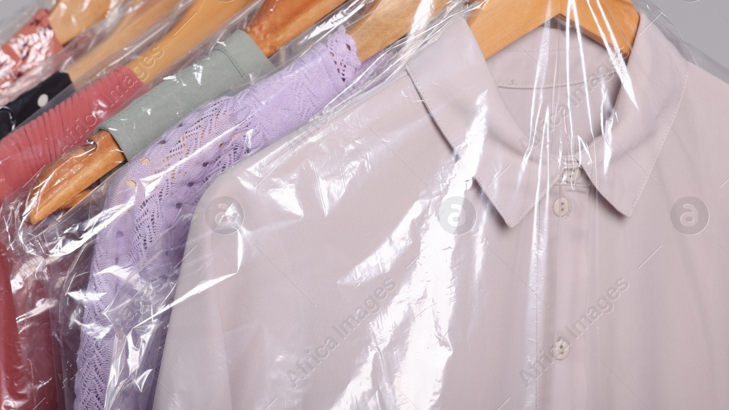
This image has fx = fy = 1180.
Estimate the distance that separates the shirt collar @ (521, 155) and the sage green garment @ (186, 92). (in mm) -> 234 millimetres
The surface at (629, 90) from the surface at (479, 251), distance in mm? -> 152 millimetres
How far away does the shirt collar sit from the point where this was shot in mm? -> 792 millimetres
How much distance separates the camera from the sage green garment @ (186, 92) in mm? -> 816 millimetres
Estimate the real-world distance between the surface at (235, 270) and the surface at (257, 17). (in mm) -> 220 millimetres
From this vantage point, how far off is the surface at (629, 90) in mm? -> 807 millimetres
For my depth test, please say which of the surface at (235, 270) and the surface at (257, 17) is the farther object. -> The surface at (257, 17)
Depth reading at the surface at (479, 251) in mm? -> 783 millimetres
